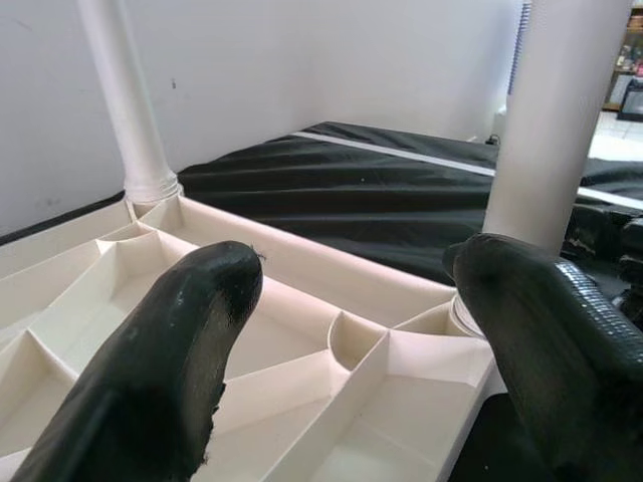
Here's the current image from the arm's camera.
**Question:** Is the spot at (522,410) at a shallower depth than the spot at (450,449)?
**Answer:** Yes.

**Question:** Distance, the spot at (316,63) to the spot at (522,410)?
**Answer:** Just about 921mm.

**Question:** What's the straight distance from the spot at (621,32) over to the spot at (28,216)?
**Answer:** Roughly 628mm in a straight line.

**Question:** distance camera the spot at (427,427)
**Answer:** Close to 225mm.

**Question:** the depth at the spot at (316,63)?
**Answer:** It's roughly 891mm from the lens.

